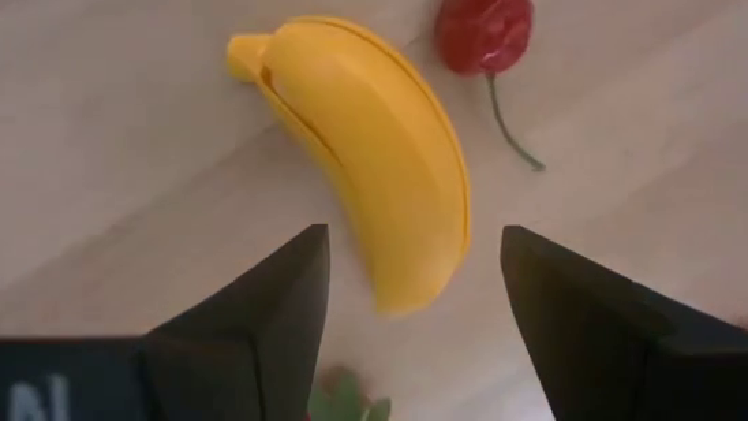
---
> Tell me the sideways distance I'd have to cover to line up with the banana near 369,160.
Left: 0.4 inches
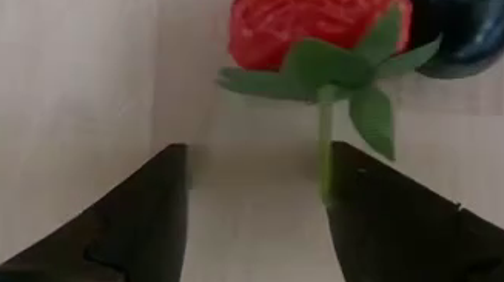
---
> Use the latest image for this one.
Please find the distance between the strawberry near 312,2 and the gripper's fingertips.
1.6 inches
